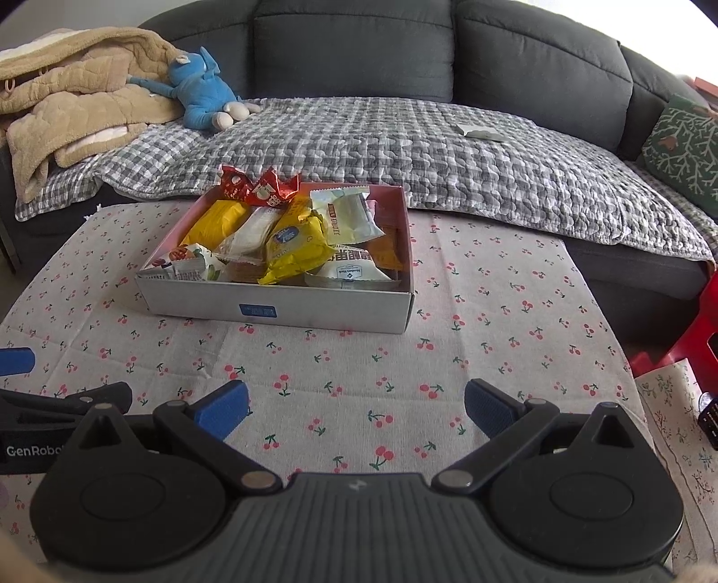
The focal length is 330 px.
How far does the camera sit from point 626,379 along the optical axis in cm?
24.8

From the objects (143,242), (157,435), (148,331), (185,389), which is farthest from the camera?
(143,242)

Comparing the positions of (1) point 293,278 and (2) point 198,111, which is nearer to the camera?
(1) point 293,278

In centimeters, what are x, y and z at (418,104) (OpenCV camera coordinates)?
(15.3, -49.5, 70.9)

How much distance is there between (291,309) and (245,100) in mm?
809

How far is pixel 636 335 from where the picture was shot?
0.560 metres

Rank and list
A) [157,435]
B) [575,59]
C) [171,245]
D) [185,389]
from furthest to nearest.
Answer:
[575,59]
[171,245]
[185,389]
[157,435]

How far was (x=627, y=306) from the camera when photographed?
0.512 m

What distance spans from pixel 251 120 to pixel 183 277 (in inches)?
21.24

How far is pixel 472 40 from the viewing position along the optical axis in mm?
670

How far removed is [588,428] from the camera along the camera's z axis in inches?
2.52

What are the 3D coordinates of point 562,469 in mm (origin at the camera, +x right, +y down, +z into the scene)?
(42, 33, 52)

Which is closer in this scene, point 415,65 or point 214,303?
point 214,303

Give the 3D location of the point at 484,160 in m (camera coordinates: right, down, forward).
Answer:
(0.188, -0.211, 0.431)

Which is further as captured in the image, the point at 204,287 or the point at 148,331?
the point at 148,331

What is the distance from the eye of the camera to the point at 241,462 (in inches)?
2.42

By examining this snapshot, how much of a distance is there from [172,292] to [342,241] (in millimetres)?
164

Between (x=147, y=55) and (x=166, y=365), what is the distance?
3.403 ft

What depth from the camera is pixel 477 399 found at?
113mm

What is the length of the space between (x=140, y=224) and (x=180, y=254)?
9.30 inches

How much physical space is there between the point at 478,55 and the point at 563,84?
0.261 meters

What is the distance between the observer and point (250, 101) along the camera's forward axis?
0.770m

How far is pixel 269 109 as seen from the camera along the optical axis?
0.710m
